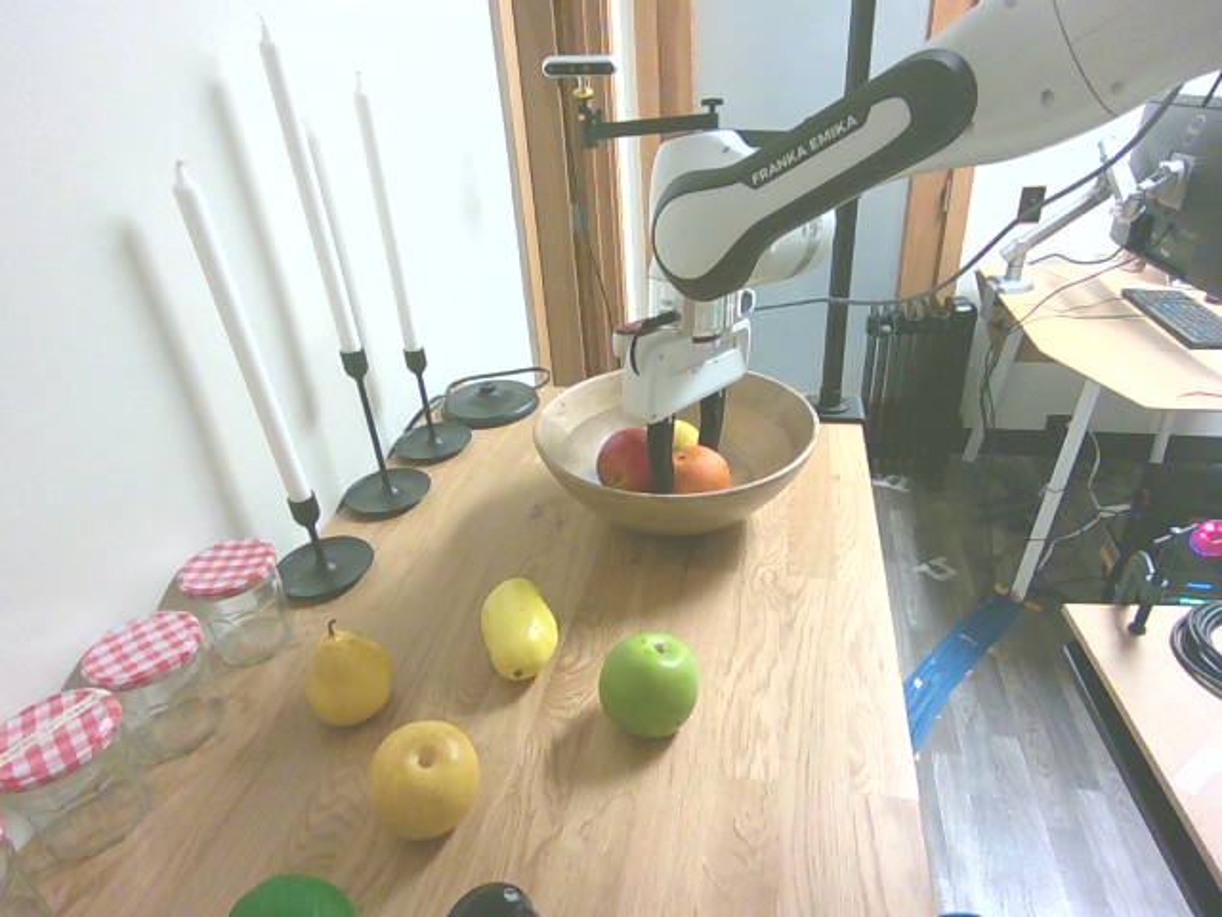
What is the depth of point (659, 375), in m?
0.70
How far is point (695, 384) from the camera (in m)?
0.76
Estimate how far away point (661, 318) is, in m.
0.71
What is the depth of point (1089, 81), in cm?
44.6
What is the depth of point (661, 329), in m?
0.71
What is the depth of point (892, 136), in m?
0.48
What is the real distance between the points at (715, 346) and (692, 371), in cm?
5.1
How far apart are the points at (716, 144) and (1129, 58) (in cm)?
30.9
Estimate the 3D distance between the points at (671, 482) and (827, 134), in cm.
37.2
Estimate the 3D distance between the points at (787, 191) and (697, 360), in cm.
24.6
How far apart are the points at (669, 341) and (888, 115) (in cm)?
27.5
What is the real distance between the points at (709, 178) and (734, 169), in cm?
2.1
